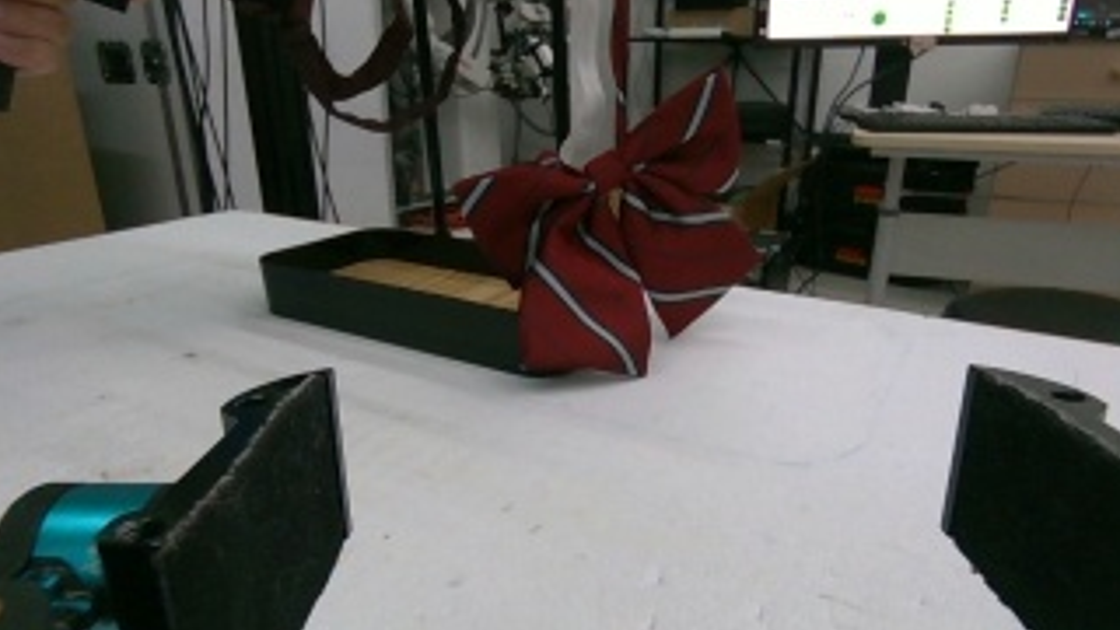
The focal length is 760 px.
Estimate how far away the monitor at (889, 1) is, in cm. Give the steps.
Physical size: about 56.7 cm
Edges: (768, 1), (1072, 1)
Apparent size = 1072 - 768 = 304 px
Distance = focal length * physical size / apparent size = 760 * 56.7 / 304 = 141.8 cm
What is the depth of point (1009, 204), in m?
2.168
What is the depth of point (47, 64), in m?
0.330
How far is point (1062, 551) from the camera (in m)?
0.084
